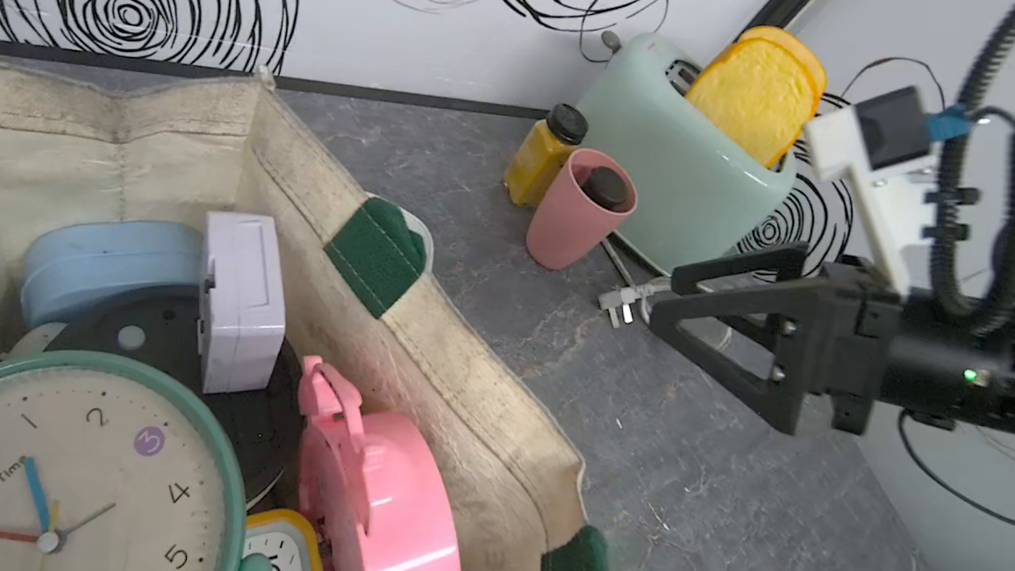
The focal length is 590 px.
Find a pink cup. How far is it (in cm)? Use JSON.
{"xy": [576, 211], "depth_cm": 55.4}
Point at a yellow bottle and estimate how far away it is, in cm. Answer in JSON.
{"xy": [541, 156], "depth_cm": 60.8}
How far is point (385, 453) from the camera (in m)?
0.220
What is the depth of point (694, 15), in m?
0.774
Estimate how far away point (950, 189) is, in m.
0.264
